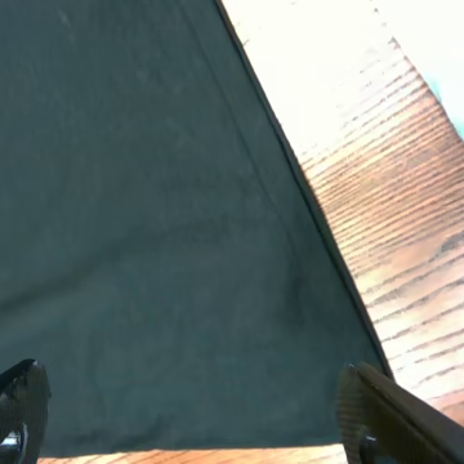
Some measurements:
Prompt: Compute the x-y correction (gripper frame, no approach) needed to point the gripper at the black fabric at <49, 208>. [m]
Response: 0.099 to the left, 0.035 down

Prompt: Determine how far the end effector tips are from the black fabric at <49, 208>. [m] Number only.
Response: 0.224

